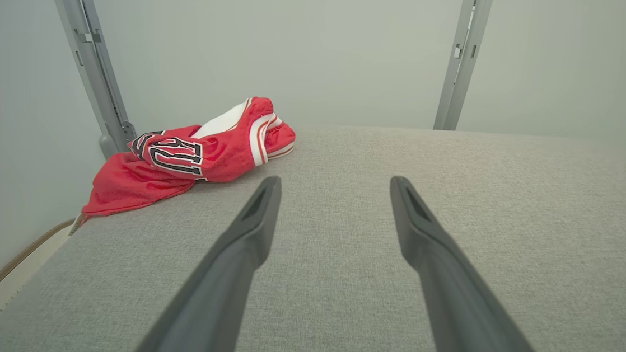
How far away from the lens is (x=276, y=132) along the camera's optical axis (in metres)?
0.41

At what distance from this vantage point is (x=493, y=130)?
0.83m

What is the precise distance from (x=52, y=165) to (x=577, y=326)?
35.15 inches

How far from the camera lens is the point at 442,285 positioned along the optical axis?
64mm

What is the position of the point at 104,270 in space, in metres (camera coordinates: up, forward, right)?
(-0.087, 0.255, -0.192)

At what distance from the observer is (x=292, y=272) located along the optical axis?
246mm

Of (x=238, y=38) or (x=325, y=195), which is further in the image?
(x=238, y=38)

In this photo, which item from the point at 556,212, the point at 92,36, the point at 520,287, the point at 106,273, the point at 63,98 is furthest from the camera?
the point at 92,36

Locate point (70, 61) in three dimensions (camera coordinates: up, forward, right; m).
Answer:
(0.274, 0.643, -0.577)

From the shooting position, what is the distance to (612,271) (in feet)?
0.77

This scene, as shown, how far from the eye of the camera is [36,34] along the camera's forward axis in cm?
54.6

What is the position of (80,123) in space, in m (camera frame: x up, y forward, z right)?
(0.131, 0.680, -0.577)

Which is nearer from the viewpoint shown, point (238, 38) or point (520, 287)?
point (520, 287)

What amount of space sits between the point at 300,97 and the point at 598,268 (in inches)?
28.79

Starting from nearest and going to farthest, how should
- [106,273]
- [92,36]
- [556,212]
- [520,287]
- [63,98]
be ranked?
1. [520,287]
2. [106,273]
3. [556,212]
4. [63,98]
5. [92,36]

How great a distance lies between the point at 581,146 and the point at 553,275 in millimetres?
386

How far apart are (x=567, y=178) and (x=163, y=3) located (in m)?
0.94

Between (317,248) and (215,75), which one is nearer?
(317,248)

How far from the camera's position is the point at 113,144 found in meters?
0.78

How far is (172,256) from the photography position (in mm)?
264

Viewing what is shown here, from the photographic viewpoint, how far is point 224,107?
0.84 metres

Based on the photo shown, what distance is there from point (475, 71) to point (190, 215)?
32.09 inches
